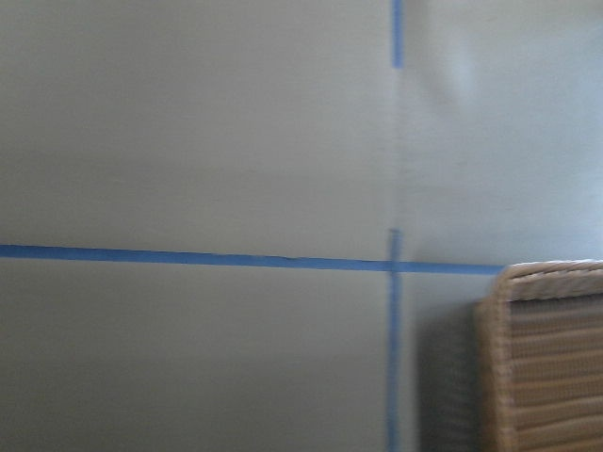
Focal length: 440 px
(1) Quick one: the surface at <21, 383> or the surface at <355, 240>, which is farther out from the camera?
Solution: the surface at <355, 240>
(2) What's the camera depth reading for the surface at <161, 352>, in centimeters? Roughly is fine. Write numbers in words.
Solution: thirty-five centimetres
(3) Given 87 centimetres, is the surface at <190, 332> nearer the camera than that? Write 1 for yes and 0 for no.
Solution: 1
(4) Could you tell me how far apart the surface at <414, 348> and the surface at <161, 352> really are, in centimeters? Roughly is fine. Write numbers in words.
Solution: twenty-two centimetres
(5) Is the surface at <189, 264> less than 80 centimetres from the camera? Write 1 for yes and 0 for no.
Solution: 1
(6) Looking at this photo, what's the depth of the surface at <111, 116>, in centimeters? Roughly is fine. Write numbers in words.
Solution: thirty-seven centimetres
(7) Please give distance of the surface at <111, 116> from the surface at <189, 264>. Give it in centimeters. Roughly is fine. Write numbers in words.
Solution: fourteen centimetres
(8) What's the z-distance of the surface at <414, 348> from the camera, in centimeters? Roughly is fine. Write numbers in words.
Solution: forty-one centimetres
